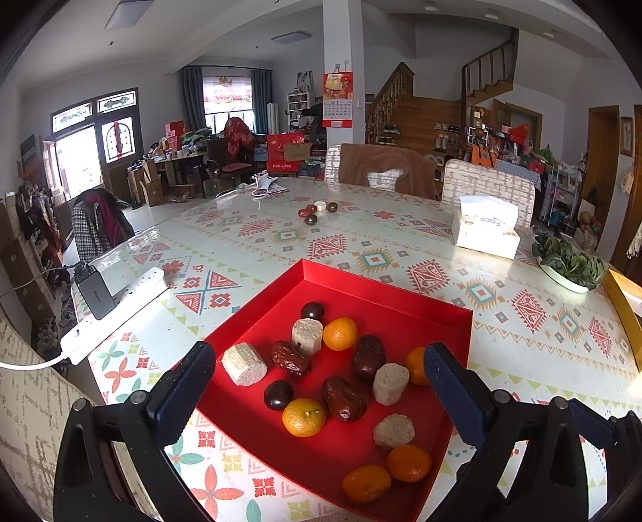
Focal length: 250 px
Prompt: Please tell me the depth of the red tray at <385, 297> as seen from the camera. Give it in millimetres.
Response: 298 mm

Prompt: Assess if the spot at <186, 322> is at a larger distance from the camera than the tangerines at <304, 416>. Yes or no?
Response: yes

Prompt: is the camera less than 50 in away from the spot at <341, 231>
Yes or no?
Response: yes

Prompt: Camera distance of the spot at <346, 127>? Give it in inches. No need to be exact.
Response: 92 in

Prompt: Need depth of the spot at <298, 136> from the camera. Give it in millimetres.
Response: 2580 mm

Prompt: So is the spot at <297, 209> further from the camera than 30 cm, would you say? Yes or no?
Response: yes

